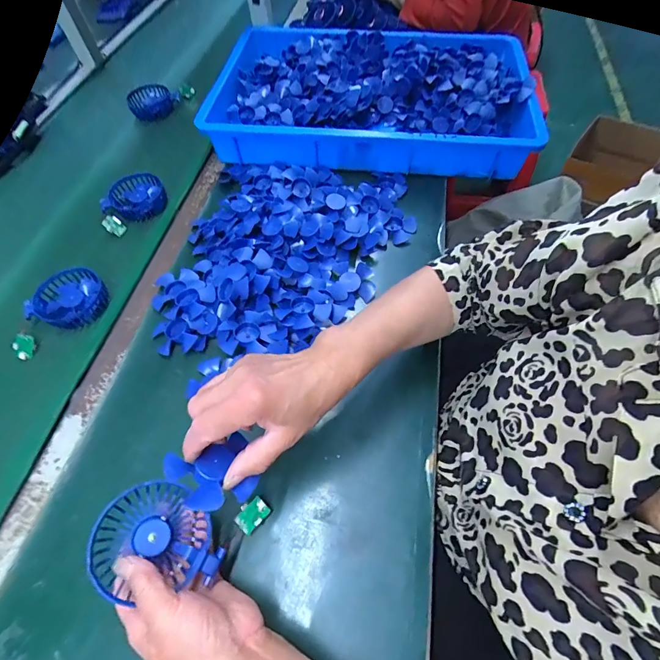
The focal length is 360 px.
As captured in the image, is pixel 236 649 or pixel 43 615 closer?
pixel 236 649

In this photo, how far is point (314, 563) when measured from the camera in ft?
1.15

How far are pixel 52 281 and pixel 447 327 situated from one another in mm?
540

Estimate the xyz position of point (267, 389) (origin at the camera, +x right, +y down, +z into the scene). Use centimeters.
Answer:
(-4.5, 4.3, 26.3)

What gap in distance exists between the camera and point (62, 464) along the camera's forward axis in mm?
408

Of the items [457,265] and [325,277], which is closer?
[457,265]

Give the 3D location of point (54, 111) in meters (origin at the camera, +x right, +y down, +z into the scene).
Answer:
(-0.588, -0.467, 0.775)

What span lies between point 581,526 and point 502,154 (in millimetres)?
533

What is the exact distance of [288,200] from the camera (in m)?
0.56

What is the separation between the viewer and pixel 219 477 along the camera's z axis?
0.920ft

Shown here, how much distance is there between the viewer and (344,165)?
63.7 cm

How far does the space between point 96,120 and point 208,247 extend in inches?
19.73

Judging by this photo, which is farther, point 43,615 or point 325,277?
point 325,277

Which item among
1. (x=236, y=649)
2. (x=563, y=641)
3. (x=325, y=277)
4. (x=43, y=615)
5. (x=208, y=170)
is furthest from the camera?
(x=208, y=170)

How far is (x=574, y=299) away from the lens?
0.27 metres

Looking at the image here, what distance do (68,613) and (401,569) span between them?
314mm

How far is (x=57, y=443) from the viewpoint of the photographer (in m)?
0.42

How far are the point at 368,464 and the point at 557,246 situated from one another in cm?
27.9

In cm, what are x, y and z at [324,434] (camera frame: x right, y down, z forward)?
(-0.6, 12.0, 41.9)

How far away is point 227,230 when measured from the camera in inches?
21.38

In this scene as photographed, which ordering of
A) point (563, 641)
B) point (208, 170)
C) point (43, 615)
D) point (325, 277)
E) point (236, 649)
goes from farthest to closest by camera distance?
point (208, 170), point (325, 277), point (43, 615), point (236, 649), point (563, 641)

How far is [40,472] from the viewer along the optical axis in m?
0.40

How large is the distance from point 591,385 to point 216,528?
35.5cm
